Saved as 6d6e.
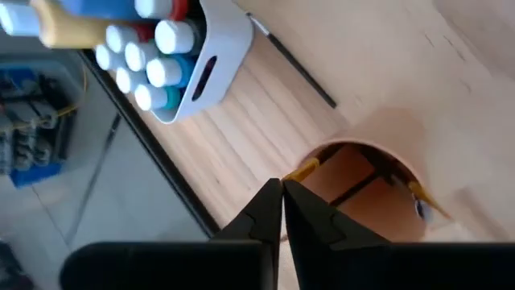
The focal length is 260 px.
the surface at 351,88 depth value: 249 millimetres
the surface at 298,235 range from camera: 82 millimetres
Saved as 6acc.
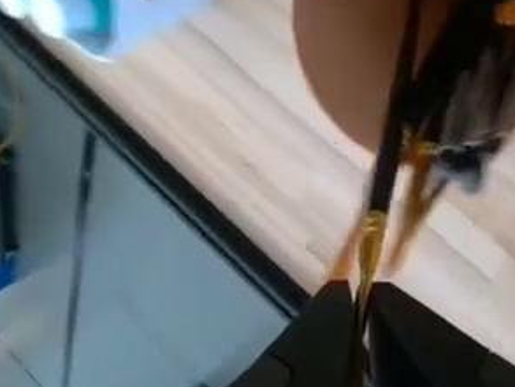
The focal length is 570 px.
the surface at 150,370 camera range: 2990 millimetres
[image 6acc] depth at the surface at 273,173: 403 millimetres
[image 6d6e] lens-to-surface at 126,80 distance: 270 millimetres
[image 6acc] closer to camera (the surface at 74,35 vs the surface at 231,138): the surface at 74,35
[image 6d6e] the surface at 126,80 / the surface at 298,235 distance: 261 millimetres
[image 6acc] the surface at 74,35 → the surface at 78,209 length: 2464 millimetres
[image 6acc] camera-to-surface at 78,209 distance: 2679 millimetres
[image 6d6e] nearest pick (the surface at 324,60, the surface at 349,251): the surface at 349,251
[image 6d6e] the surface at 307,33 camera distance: 257 millimetres
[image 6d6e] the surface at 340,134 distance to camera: 269 millimetres
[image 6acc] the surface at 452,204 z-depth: 313 millimetres
